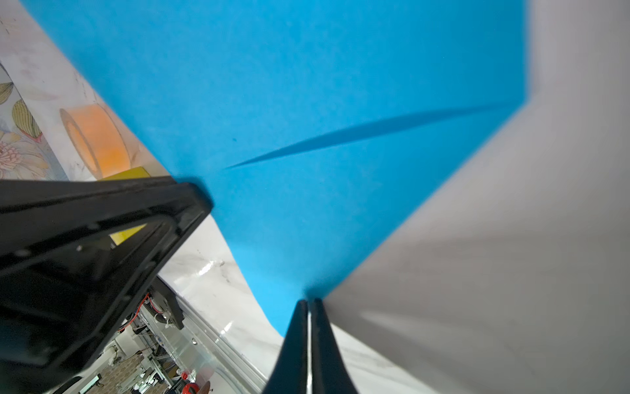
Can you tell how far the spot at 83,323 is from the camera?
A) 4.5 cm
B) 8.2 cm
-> B) 8.2 cm
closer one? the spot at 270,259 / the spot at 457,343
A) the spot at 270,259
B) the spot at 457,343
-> B) the spot at 457,343
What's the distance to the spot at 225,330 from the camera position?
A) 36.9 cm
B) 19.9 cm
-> B) 19.9 cm
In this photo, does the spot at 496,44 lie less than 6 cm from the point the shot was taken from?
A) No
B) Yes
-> B) Yes
